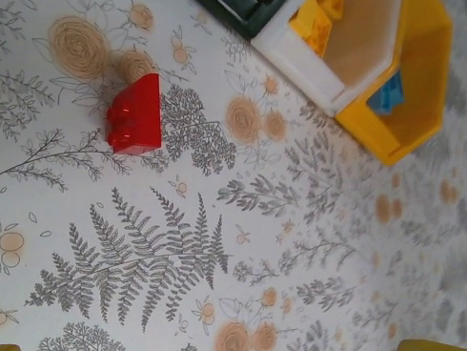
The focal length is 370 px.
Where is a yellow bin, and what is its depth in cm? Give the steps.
Pixel: (423, 79)
Edge pixels: (371, 152), (448, 14)
Span in pixels = sqrt((448 - 371)**2 + (152 - 14)**2) = 158 px
Actual span ~ 18.5 cm
Depth = focal length * actual span / span in pixels = 370 * 18.5 / 158 = 43.3 cm
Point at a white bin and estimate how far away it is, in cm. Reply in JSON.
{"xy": [299, 65], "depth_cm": 32.0}
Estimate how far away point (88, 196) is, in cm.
24.0
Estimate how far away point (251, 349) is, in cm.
32.9
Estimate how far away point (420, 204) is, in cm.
55.3
